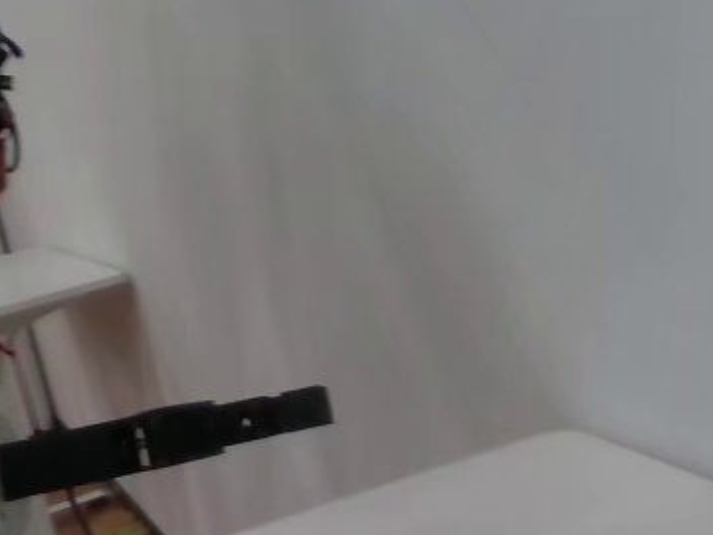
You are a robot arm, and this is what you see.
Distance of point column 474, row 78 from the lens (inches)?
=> 36.1 in.
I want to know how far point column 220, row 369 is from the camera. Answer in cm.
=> 169.5 cm.
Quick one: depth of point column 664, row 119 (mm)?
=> 741 mm.
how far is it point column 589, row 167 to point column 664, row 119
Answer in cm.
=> 8.8 cm.
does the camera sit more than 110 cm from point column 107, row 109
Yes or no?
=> Yes.
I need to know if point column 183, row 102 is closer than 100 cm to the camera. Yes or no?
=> No.
